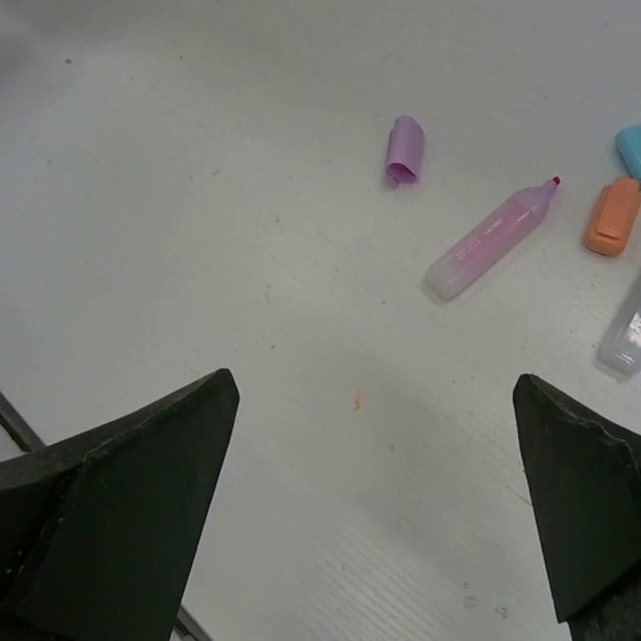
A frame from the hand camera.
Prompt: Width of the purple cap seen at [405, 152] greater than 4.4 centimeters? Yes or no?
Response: No

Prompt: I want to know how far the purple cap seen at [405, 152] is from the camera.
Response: ~33.1 centimeters

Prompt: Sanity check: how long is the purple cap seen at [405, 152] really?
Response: ~4.2 centimeters

